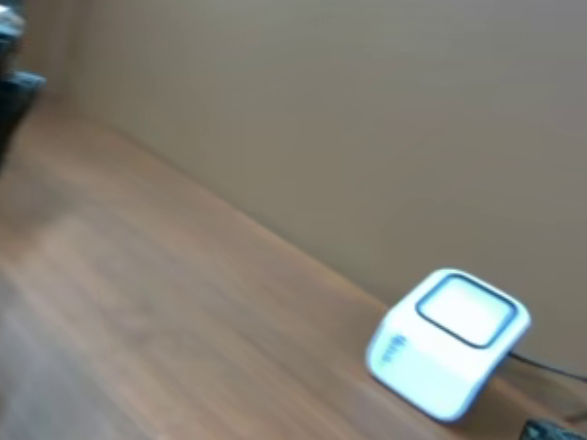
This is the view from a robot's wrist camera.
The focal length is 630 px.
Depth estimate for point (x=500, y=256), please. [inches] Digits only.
26.1
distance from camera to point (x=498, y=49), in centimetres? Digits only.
64.8
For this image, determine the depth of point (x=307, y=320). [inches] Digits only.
24.2
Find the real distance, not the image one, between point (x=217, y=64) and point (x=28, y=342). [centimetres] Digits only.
53.5
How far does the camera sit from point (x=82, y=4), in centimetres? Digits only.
102.2
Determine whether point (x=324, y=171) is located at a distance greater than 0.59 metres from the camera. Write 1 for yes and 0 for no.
1
